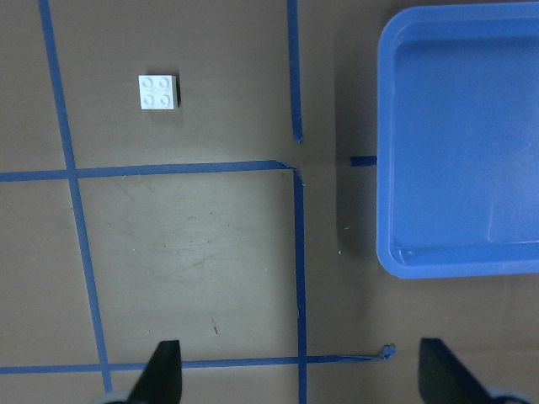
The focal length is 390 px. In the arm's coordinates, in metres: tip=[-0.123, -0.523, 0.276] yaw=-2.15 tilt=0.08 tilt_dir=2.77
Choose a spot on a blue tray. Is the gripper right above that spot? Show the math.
Blue tray: pixel (459, 65)
Spot straight below the gripper: (280, 207)
Offset right in the picture ≈ 0.183 m
Offset up in the picture ≈ 0.144 m
Picture right, in the arm's axes = (cos(yaw), sin(yaw)) = (cos(-2.15), sin(-2.15)) = (-0.547, -0.837)
Picture up, in the arm's axes = (-sin(yaw), cos(yaw)) = (0.837, -0.547)
Move = offset right × picture right + offset up × picture up = 0.183 × (-0.547, -0.837) + 0.144 × (0.837, -0.547) = (0.020, -0.232) m
New position = tip + move = (-0.123, -0.523) + (0.020, -0.232) = (-0.103, -0.755) m
Distance to move = √(0.020² + (-0.232)²) = 0.233 m
Lined up (within 0.02 m)? 0.233 ≥ 0.02, so no
